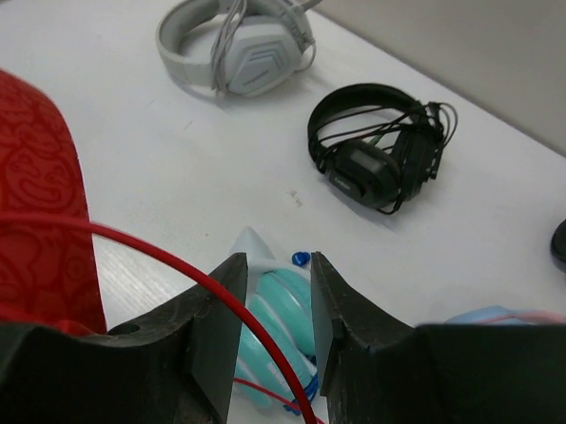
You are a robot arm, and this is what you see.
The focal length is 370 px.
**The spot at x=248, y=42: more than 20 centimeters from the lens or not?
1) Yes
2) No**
1)

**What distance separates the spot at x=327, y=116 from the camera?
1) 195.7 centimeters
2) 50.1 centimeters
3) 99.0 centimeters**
2)

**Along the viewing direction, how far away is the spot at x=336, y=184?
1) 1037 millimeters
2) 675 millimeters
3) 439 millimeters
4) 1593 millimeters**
3)

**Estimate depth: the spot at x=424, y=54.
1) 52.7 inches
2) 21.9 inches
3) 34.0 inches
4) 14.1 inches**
2)

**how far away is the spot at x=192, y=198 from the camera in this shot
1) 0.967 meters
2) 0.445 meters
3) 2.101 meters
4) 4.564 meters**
2)

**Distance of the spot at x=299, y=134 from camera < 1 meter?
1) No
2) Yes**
2)

